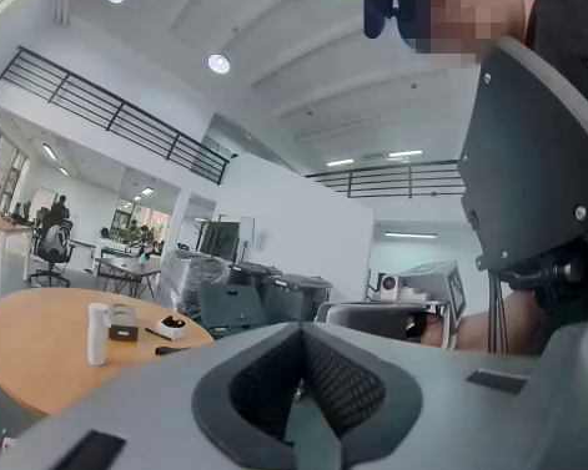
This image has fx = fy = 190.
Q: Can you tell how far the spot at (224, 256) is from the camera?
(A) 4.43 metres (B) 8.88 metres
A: A
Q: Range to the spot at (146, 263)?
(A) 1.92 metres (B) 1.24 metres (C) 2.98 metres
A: C
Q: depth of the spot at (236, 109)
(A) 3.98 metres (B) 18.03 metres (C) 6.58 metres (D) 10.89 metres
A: C
